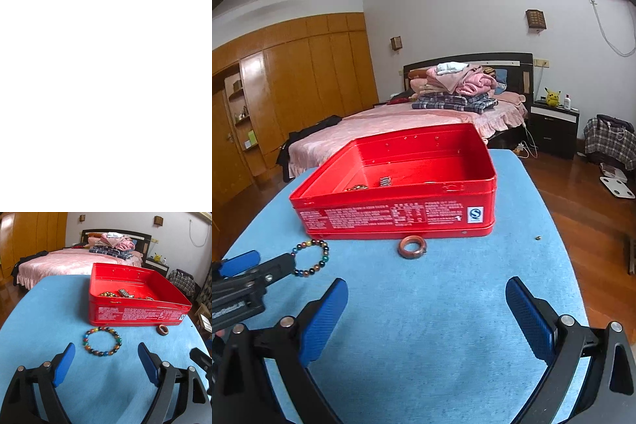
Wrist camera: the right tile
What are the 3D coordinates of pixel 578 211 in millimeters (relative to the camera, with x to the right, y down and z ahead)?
(913, -17, 931)

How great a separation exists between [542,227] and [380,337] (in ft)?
0.67

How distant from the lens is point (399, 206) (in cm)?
19.4

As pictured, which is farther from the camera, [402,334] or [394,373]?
[402,334]

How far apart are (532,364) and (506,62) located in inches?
97.21

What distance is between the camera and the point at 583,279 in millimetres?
603

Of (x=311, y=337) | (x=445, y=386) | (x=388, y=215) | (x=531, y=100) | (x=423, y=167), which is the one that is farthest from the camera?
(x=531, y=100)

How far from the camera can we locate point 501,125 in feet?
4.55

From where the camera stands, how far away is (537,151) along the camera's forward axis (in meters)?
1.65

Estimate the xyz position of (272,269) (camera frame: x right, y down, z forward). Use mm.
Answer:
(-119, 43, 120)

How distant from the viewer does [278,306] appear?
0.528 feet

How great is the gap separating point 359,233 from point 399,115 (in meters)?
1.28

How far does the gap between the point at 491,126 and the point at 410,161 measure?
1150 mm

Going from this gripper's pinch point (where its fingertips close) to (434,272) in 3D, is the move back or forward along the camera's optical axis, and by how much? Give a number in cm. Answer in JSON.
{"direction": "forward", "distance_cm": 5.3}

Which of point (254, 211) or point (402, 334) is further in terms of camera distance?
point (254, 211)

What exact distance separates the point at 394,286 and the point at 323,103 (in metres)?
3.47

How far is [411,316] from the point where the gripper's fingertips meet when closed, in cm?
4.7

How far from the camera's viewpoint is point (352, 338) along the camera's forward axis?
134 mm

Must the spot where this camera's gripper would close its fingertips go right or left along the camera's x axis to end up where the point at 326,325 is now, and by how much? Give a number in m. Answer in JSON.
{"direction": "left", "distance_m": 0.049}

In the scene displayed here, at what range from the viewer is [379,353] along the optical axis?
123 mm

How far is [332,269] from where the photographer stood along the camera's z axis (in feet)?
0.65

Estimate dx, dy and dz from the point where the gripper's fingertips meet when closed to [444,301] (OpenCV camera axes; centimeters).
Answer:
(1.5, 3.1, 2.7)

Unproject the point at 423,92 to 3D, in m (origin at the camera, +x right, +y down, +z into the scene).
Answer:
(-0.009, -0.920, 1.351)

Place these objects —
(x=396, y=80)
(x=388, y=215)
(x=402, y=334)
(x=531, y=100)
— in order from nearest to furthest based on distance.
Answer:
1. (x=402, y=334)
2. (x=388, y=215)
3. (x=531, y=100)
4. (x=396, y=80)

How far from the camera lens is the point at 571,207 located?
96.7 cm

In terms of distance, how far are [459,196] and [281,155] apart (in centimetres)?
199.4
